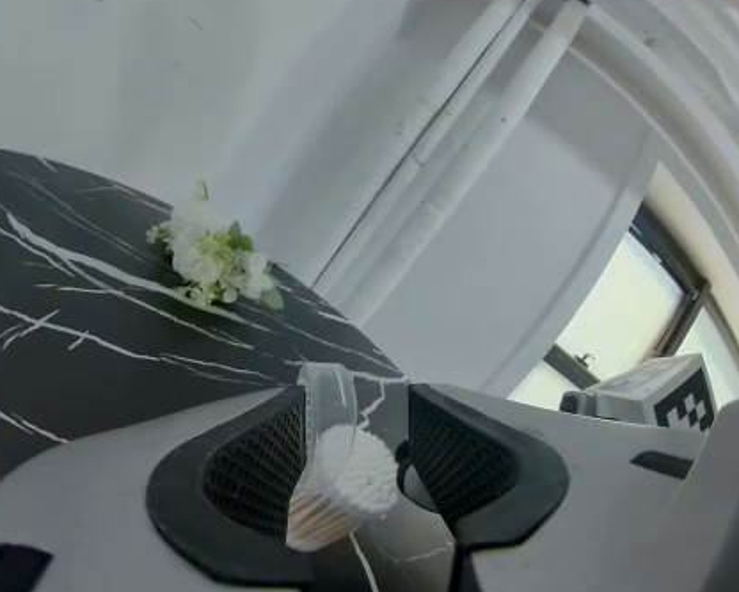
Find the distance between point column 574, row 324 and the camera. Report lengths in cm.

I'd estimate 116.0 cm.

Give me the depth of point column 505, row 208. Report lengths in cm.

Close to 81.6 cm.

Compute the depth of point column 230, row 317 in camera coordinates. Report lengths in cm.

27.7 cm or so.

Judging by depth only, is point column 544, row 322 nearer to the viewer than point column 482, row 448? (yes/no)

No

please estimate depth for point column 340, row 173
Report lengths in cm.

Its depth is about 81.9 cm.

